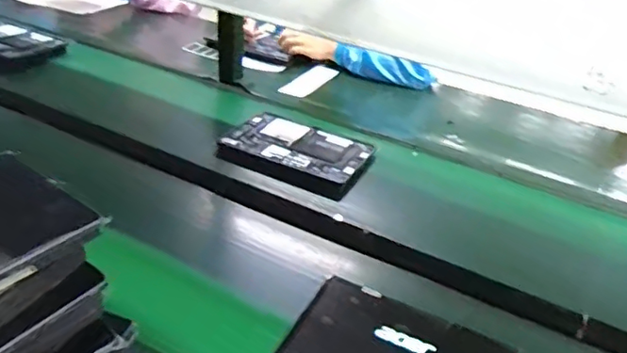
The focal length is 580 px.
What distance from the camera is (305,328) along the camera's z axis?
2.279 feet

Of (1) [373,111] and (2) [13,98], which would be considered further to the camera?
(1) [373,111]

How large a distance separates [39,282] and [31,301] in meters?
0.017

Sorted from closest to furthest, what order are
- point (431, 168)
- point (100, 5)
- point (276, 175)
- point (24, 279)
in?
point (24, 279) < point (276, 175) < point (431, 168) < point (100, 5)

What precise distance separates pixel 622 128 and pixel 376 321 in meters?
0.951

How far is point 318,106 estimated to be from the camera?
1.388 meters

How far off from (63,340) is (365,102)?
1.048m

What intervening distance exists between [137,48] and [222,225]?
893 mm

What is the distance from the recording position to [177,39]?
176.8 cm

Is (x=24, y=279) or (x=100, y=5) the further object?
(x=100, y=5)

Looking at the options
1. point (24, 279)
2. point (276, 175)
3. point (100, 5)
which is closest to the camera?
point (24, 279)

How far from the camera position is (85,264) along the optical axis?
1.806 feet

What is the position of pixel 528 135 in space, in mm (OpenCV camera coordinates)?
(557, -108, 1496)

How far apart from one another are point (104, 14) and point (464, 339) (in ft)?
5.124

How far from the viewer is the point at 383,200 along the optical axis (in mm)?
1160

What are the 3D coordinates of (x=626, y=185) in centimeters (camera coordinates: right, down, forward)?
(79.4, 2.4, 146.8)

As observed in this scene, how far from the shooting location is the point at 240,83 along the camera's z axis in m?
1.291

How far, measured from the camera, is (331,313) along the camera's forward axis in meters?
0.717

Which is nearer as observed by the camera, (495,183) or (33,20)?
(495,183)

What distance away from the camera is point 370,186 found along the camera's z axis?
1.139 m

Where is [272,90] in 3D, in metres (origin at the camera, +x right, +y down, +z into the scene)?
(-0.096, -0.199, 1.337)

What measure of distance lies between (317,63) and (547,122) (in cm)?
61.0

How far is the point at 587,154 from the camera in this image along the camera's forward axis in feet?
4.877
